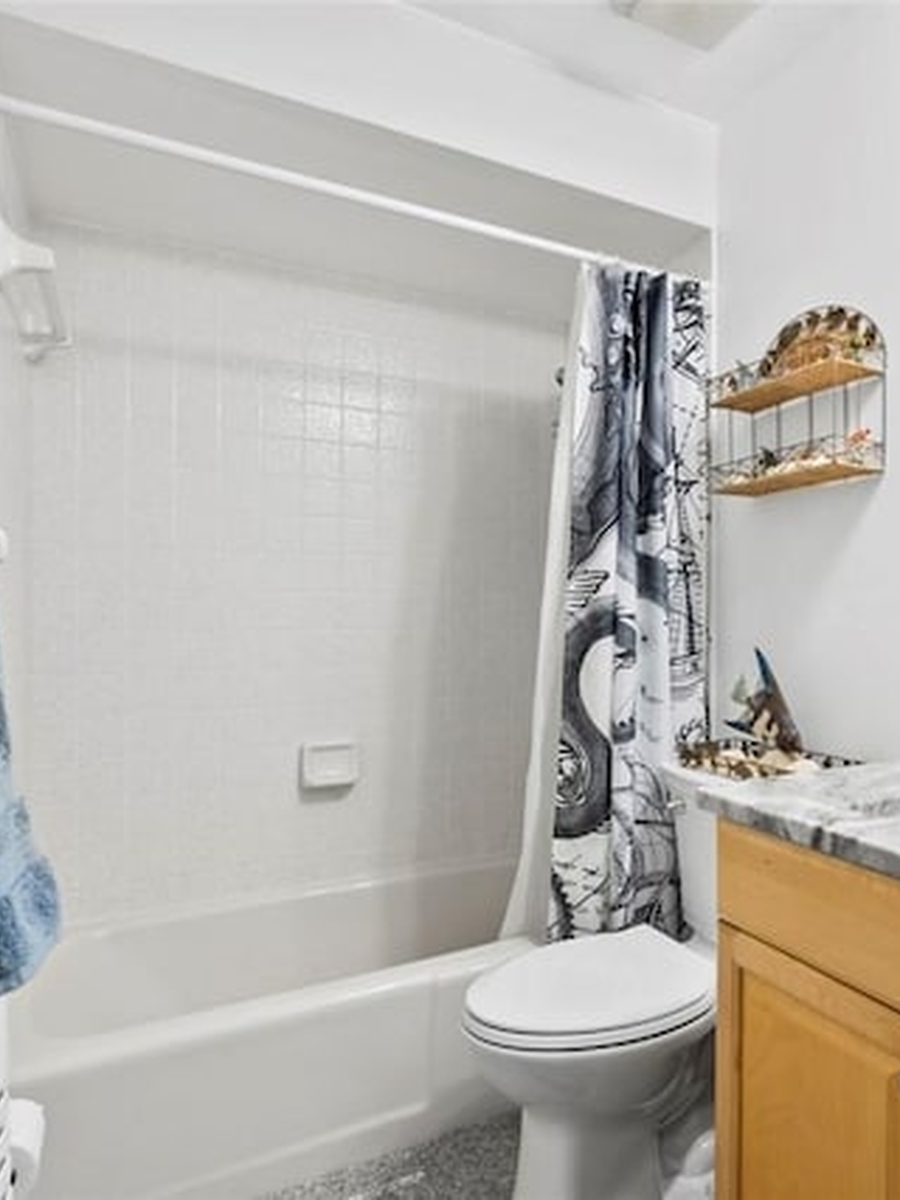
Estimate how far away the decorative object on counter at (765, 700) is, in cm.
174.6
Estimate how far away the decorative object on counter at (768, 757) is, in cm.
163.7
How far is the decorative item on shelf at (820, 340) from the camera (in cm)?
174.1
